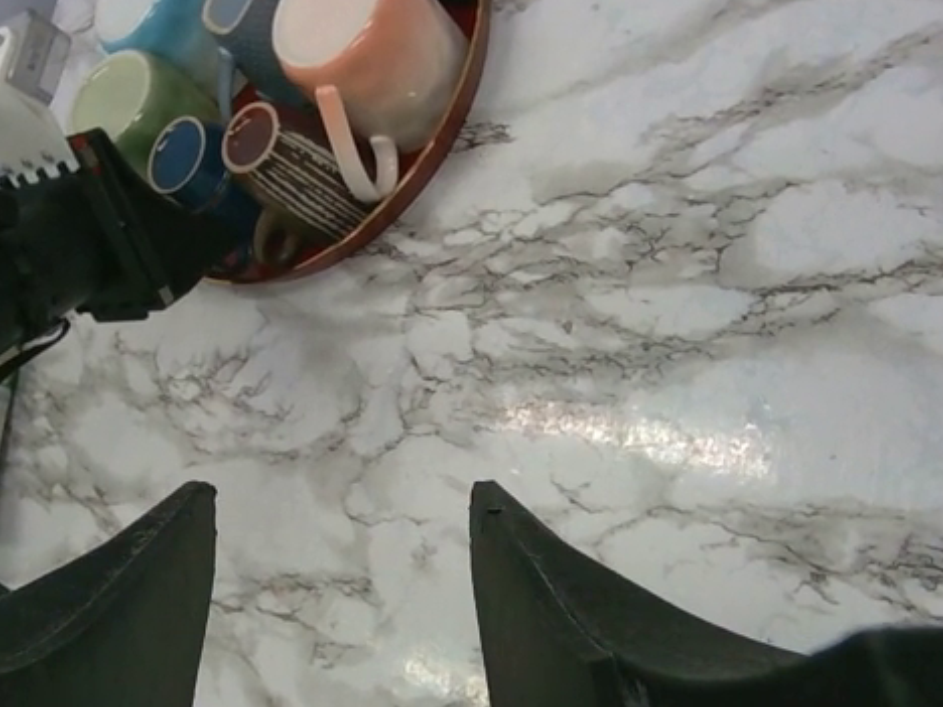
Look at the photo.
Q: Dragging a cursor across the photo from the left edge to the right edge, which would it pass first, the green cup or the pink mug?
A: the green cup
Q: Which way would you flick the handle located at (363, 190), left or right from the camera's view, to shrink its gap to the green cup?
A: left
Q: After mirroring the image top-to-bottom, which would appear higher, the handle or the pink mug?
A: the handle
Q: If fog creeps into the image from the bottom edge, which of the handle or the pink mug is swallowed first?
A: the handle
